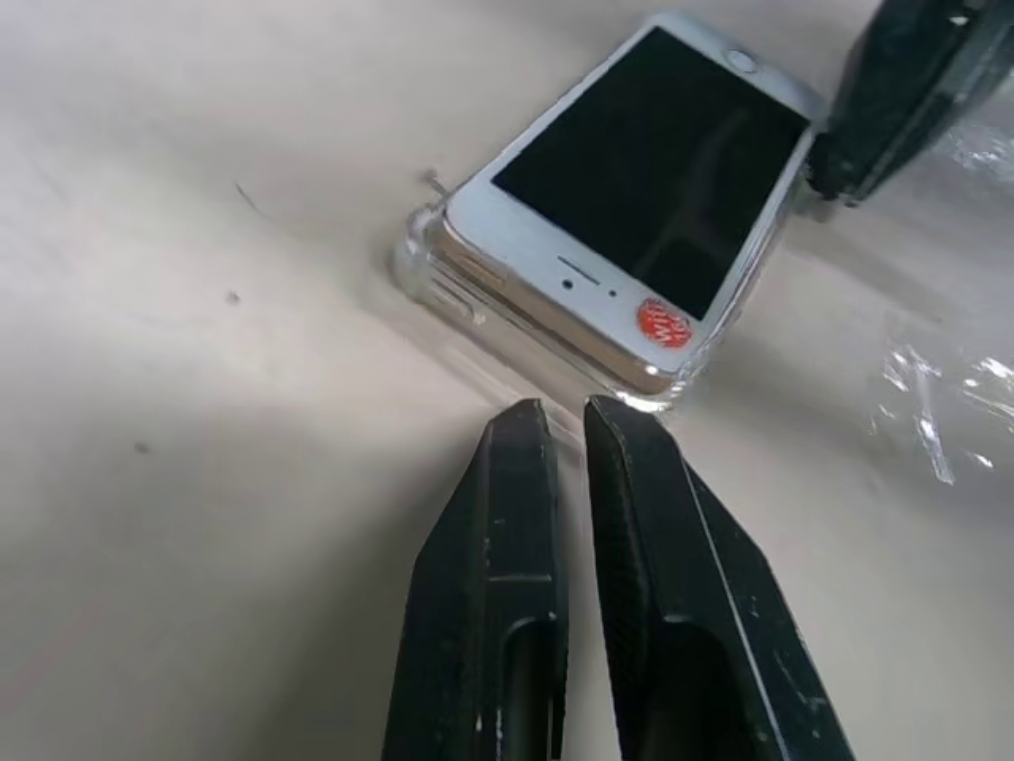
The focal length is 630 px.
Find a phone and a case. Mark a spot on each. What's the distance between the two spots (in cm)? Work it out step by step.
Phone: at (621, 222), depth ≈ 12.5 cm
Case: at (892, 111), depth ≈ 14.3 cm
Difference across the image ≈ 7.3 cm
Depth difference = 14.3 − 12.5 = 1.8 cm
Distance = √(difference across the image² + depth difference²) = √(7.3² + 1.8²) = 7.5 cm
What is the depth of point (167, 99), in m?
0.125
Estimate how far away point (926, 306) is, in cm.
15.3
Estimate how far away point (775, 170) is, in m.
0.151
